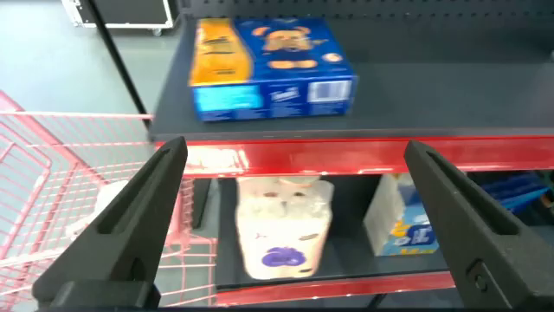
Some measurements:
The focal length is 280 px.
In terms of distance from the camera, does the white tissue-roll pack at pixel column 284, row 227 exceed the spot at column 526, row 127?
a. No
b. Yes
b.
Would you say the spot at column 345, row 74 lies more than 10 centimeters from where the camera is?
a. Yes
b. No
a.
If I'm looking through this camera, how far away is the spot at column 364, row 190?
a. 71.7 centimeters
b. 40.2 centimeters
a.
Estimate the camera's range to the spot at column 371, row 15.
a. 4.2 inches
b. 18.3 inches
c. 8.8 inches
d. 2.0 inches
b.
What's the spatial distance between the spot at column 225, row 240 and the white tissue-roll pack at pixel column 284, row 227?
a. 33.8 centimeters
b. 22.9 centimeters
b.
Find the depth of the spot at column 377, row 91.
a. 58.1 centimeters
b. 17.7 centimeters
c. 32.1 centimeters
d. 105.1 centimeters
c.
